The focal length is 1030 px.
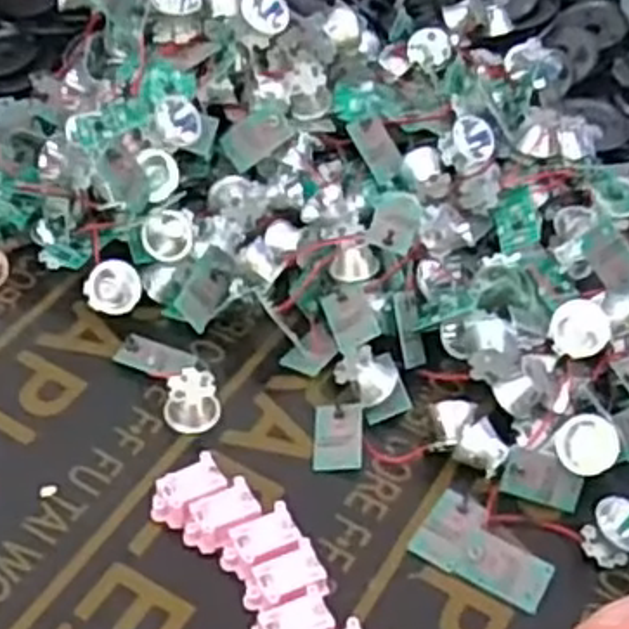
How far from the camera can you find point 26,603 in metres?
0.36

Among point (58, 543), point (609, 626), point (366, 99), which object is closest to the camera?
point (609, 626)

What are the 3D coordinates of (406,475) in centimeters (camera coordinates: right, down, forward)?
(3.7, 6.6, 41.7)

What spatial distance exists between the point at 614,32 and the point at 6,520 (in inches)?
17.53

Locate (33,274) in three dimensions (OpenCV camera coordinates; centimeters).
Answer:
(-13.2, -1.9, 48.3)

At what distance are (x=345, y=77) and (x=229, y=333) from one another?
0.15m

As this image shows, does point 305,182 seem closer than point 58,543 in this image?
No

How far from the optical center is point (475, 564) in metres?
0.39

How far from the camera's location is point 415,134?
518mm

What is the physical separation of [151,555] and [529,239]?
9.00 inches

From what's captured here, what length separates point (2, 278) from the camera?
466mm

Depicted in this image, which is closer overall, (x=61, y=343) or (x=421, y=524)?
(x=421, y=524)

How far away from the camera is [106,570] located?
1.231 ft

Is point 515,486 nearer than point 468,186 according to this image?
Yes

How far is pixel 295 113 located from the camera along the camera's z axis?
19.68 inches

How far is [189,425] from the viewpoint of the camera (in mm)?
426

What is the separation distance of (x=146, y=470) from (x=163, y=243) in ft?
0.35

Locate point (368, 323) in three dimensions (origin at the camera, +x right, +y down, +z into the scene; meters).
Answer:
(0.023, 0.004, 0.445)

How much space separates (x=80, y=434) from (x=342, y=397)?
0.364 feet

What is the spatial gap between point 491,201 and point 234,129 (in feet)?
0.42

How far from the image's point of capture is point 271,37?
487mm

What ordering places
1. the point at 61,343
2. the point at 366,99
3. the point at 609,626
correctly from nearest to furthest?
the point at 609,626
the point at 61,343
the point at 366,99

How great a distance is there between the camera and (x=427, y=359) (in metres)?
0.46
